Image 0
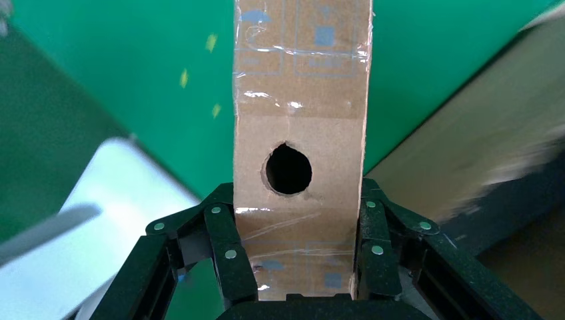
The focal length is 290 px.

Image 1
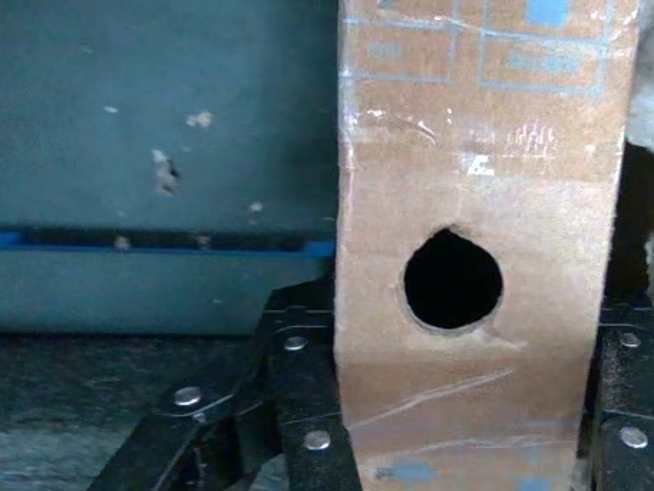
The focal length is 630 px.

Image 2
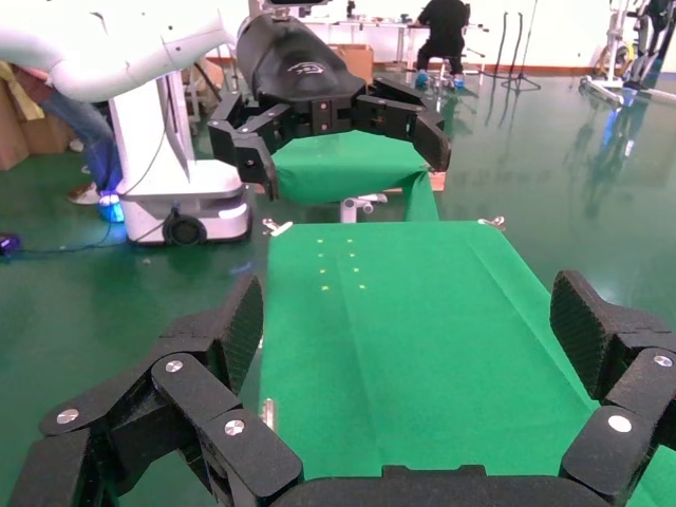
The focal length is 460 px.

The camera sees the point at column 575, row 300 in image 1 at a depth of 0.109 m.
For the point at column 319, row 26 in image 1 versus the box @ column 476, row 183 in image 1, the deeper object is the point at column 319, row 26 in image 1.
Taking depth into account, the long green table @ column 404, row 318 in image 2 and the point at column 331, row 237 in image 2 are 0.336 m apart.
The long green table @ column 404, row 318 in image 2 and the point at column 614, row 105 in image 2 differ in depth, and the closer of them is the long green table @ column 404, row 318 in image 2.
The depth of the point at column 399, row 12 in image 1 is 0.098 m.
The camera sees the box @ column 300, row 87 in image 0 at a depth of 0.108 m.
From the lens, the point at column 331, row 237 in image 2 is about 1.100 m away.
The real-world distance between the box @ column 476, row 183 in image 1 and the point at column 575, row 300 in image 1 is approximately 0.029 m.
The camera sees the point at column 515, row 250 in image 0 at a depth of 0.357 m.
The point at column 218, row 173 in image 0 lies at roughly 0.399 m from the camera.
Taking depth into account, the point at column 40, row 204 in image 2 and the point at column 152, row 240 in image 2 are 0.868 m apart.
